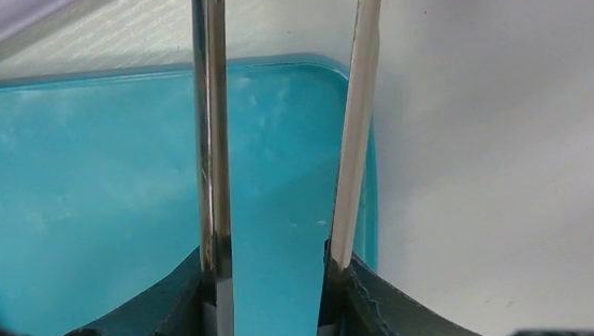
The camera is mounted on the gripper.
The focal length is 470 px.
point (113, 45) distance from viewpoint ... 15.8 cm
camera-to-point (104, 282) distance ... 20.5 cm
point (125, 19) depth from viewpoint ... 15.4 cm
Distance (point (99, 268), point (125, 19)) ... 11.0 cm
point (258, 334) or point (197, 260) farther away ... point (258, 334)
